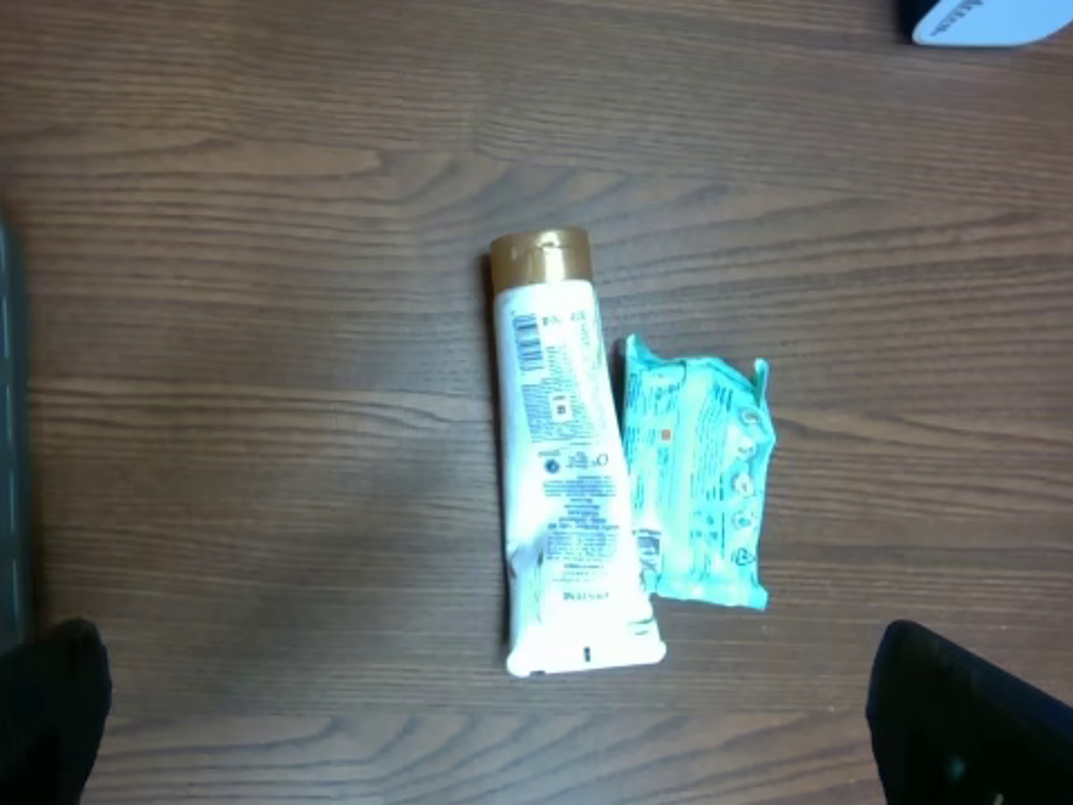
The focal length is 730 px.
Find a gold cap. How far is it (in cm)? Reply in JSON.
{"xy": [546, 256], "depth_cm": 33.1}
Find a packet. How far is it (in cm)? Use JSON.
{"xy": [700, 437], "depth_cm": 35.6}
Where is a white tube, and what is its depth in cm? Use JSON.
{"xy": [580, 611], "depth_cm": 33.9}
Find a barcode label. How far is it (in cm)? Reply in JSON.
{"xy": [526, 325], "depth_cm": 33.2}
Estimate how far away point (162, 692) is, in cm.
34.7
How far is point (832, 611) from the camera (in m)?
0.389
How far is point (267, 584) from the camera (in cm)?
35.4
